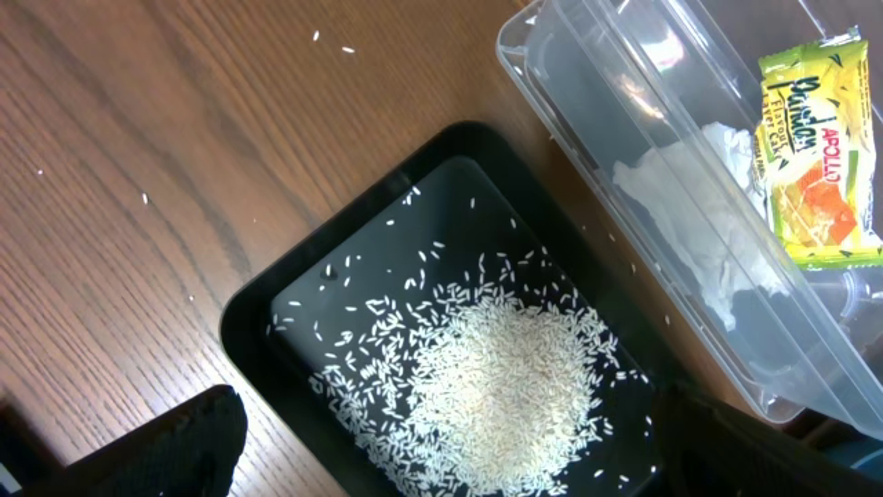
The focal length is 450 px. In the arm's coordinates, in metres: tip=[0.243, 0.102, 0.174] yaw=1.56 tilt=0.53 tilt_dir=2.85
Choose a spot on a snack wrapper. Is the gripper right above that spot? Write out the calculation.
Snack wrapper: at (814, 135)
Going straight down, the gripper lands at: (395, 319)
Gap right in the picture ~ 0.234 m
Gap up in the picture ~ 0.109 m
Picture right, in the arm's axes = (cos(yaw), sin(yaw)) = (cos(1.56), sin(1.56)) = (0.011, 1.000)
Picture up, in the arm's axes = (-sin(yaw), cos(yaw)) = (-1.000, 0.011)
Move = gap right * picture right + gap up * picture up = 0.234 * (0.011, 1.000) + 0.109 * (-1.000, 0.011) = (-0.106, 0.235) m
New position = tip + move = (0.243, 0.102) + (-0.106, 0.235) = (0.137, 0.337) m
Distance to move = sqrt((-0.106)**2 + 0.235**2) = 0.258 m
Lined up (within 0.02 m)? 0.258 >= 0.02, so no
